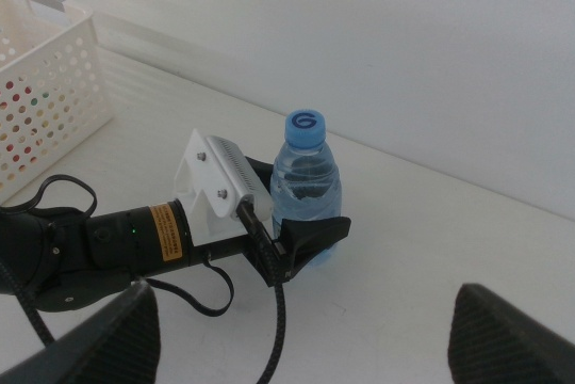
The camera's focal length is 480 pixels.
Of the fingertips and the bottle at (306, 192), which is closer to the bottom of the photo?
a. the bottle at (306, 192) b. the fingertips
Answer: b. the fingertips
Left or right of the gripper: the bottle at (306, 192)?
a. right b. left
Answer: a. right
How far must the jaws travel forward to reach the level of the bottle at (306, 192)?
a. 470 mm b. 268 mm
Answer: b. 268 mm
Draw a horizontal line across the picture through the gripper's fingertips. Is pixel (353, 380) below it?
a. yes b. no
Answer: a. yes
